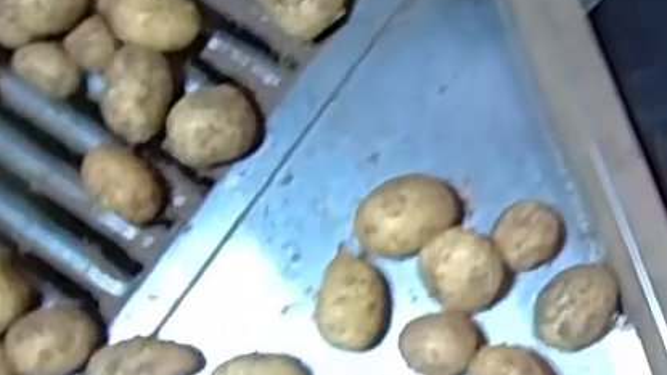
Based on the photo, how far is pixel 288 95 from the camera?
1.832 feet

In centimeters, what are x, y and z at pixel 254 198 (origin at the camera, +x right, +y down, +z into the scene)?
(-4.5, 0.7, 53.3)

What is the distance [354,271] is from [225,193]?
9.2 centimetres

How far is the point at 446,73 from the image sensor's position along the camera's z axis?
55.5 centimetres

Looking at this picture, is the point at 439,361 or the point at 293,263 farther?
the point at 293,263

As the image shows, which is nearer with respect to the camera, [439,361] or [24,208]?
[439,361]

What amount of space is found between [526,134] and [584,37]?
0.232 ft

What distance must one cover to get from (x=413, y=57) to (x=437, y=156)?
66 millimetres

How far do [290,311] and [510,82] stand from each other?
0.193m

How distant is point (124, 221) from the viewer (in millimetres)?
536

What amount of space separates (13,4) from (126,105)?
0.091 m

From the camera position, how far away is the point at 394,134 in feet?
1.796

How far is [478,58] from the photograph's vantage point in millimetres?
554

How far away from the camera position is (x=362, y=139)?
54.7cm

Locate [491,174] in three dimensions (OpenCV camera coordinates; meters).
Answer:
(0.095, -0.008, 0.533)

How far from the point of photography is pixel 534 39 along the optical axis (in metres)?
0.532

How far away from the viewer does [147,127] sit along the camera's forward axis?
1.746 feet

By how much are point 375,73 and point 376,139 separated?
0.043m

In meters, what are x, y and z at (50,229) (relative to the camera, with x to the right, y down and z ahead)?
(-0.164, 0.025, 0.540)

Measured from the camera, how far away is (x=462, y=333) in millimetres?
470
